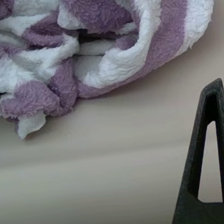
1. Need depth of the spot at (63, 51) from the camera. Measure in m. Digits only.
0.228
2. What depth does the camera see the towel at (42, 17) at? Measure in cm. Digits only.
23.3
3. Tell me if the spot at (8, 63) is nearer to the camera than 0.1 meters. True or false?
false
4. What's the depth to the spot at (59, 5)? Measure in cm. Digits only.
23.1
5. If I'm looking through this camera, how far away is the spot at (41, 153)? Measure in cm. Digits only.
21.7
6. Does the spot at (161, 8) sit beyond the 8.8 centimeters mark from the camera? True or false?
true
